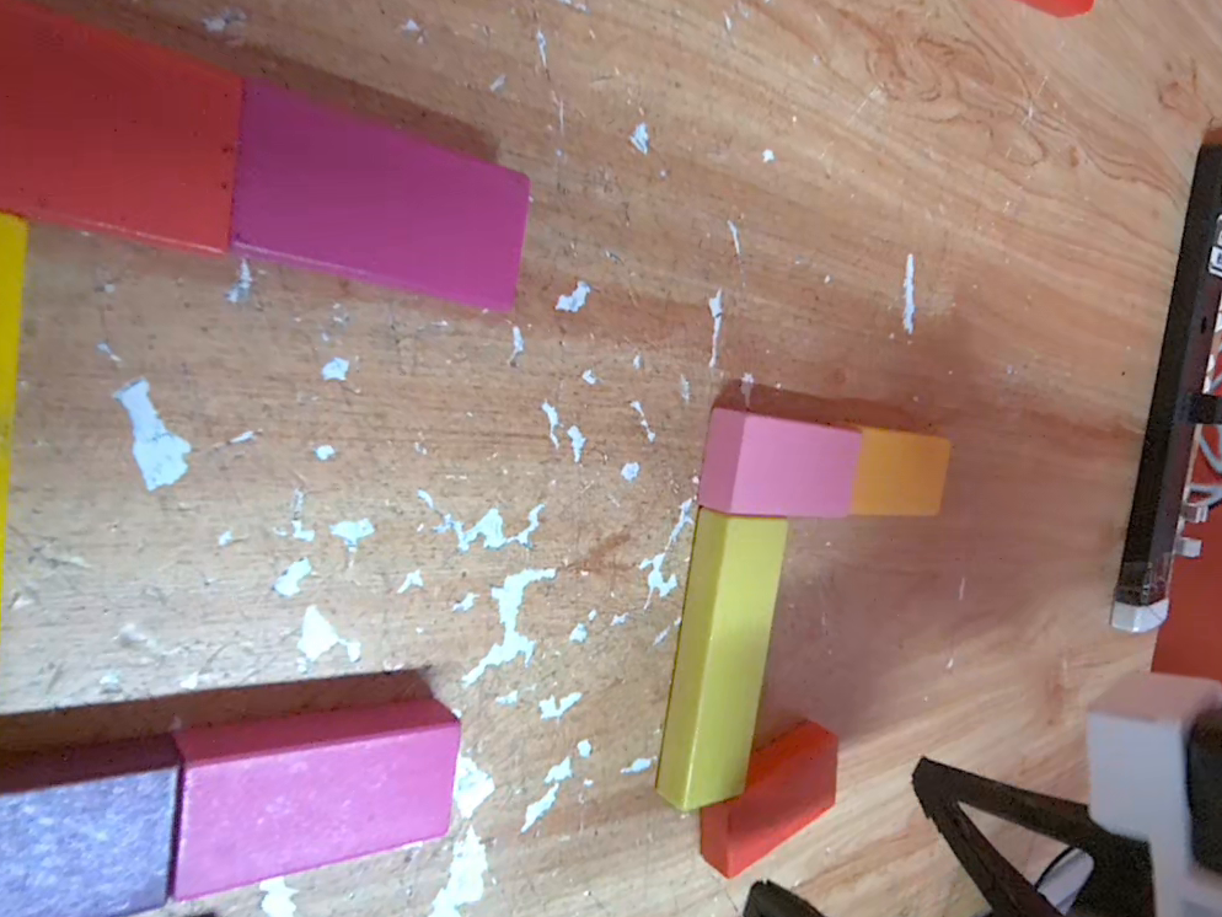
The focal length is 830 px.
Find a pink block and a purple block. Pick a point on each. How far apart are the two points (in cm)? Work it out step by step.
Pink block: at (307, 792), depth ≈ 17.5 cm
Purple block: at (357, 202), depth ≈ 16.0 cm
Difference in the image plane ≈ 11.3 cm
Depth difference = 17.5 - 16.0 = 1.5 cm
Straight-line distance = √(difference in the image plane² + depth difference²) = √(11.3² + 1.5²) = 11.4 cm
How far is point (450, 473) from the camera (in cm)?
20.0
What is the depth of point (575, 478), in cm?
22.5
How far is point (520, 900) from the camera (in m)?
0.24
